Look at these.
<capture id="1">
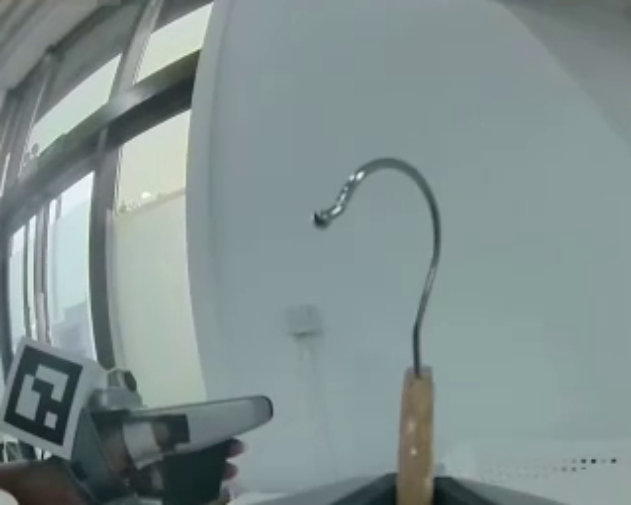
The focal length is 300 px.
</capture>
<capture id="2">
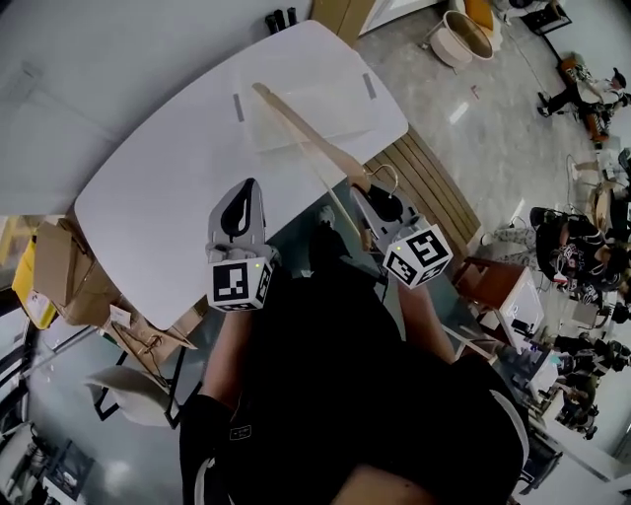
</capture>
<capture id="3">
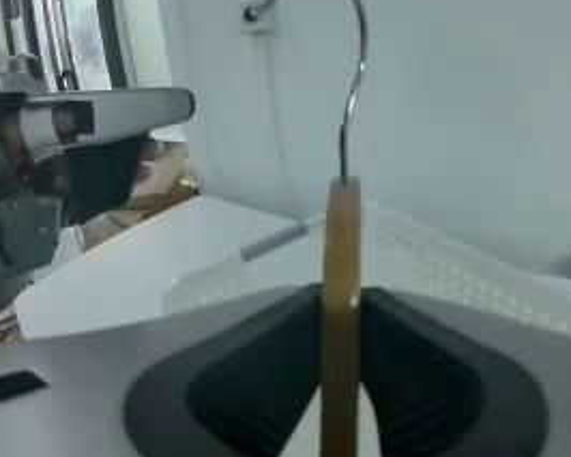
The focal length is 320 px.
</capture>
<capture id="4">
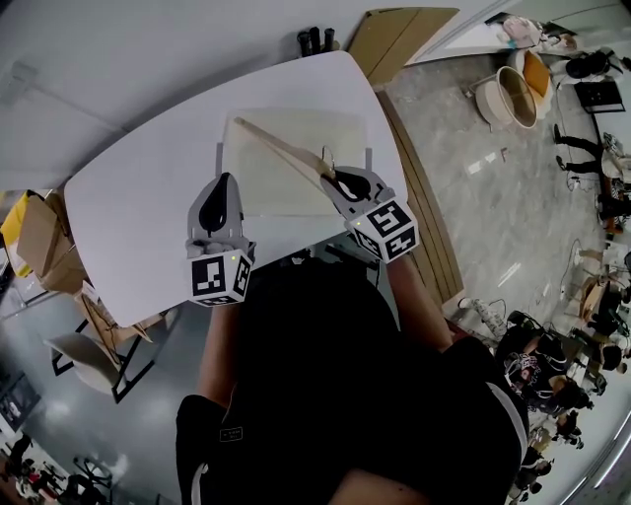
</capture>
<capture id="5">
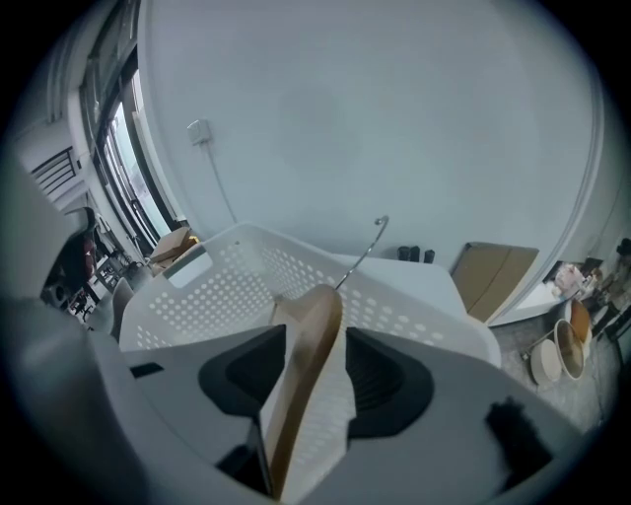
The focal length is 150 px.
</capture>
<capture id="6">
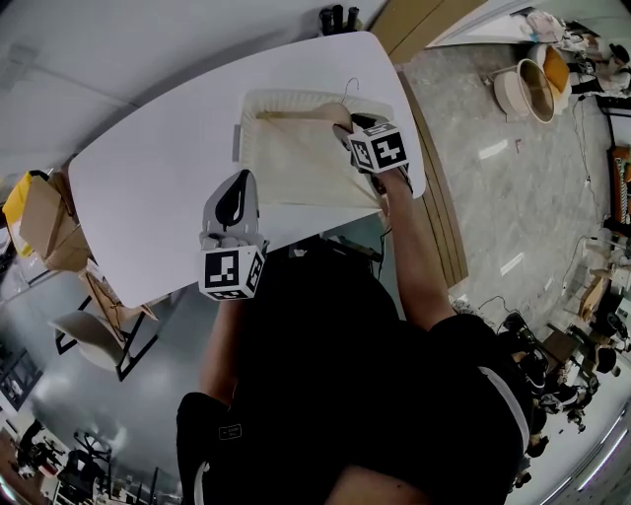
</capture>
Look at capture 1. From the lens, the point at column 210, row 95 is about 117.0 centimetres away.
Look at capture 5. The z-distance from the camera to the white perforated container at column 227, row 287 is 25.9 centimetres.
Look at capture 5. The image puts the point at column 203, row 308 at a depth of 22.8 centimetres.
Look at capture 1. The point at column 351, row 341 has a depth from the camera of 82.0 centimetres.
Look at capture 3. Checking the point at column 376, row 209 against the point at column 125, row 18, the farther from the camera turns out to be the point at column 125, row 18.
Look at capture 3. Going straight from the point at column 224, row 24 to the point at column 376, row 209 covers 67.0 centimetres.
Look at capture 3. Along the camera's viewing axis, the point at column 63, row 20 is 172.9 centimetres out.
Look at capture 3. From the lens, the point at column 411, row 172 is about 66.6 centimetres away.
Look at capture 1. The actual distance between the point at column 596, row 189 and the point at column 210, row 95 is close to 137.7 centimetres.
